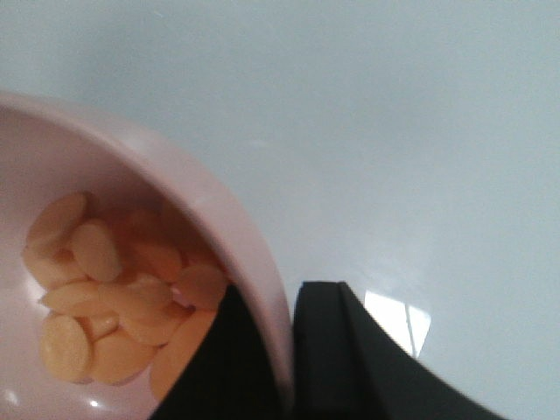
Who's closer to the camera, the surface at (x=188, y=61) or the surface at (x=136, y=401)?
the surface at (x=136, y=401)
What's the camera's distance to the surface at (x=251, y=311)?
0.102 metres
Give me the depth of the surface at (x=537, y=327).
0.234 metres
How far apart are the surface at (x=136, y=401) and the surface at (x=251, y=311) in real space, point to point?
0.082 metres
please estimate depth for the surface at (x=502, y=260)
0.232 metres
how far is the surface at (x=502, y=260) from the surface at (x=500, y=167) in real life
0.050 metres
